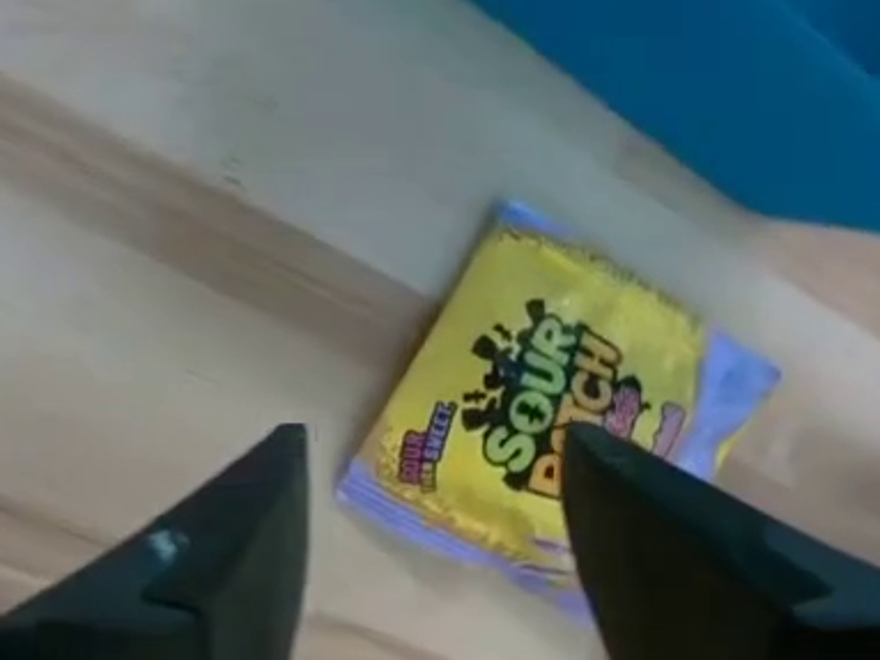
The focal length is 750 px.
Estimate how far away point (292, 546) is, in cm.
8.8
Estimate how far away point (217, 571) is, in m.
0.064
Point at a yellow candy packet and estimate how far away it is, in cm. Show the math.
Location: (559, 348)
Edges: (469, 560), (645, 285)
Size in the image = √((645 - 469)² + (560 - 285)²) = 326 px
Physical size ≈ 7.2 cm
Distance = focal length × physical size / size in the image = 750 × 7.2 / 326 = 16.6 cm
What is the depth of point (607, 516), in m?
0.091
